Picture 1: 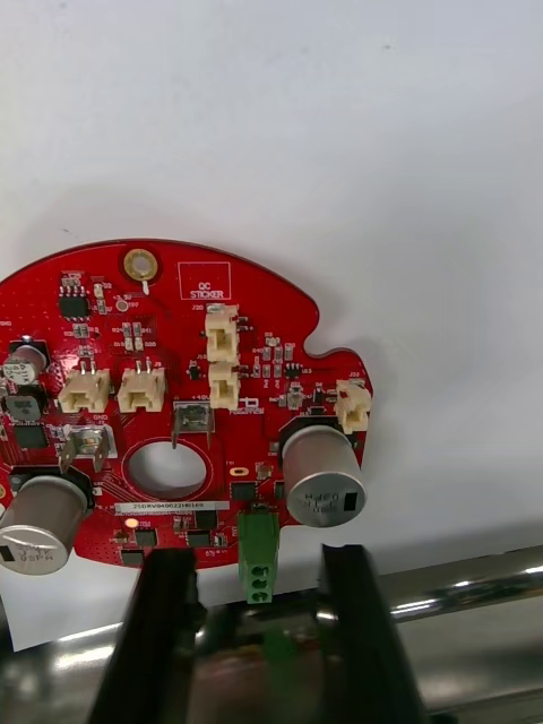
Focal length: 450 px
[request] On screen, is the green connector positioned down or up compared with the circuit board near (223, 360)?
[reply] down
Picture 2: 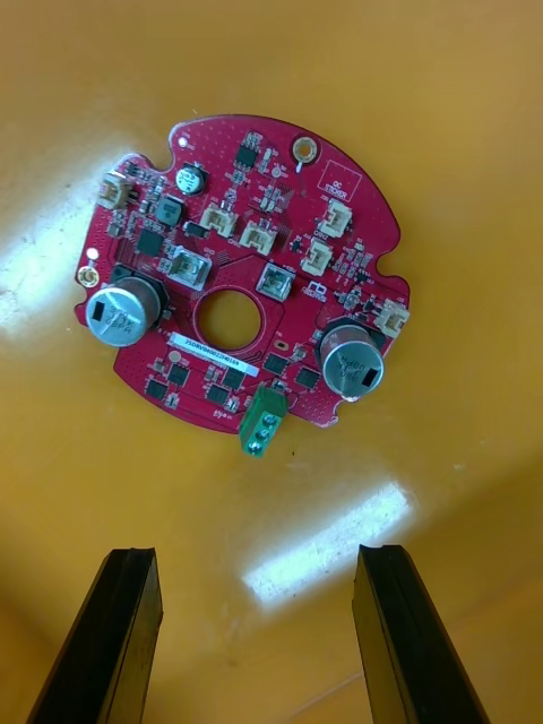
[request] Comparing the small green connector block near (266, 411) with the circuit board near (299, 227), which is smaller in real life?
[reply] the small green connector block
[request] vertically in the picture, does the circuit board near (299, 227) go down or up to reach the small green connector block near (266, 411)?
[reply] down
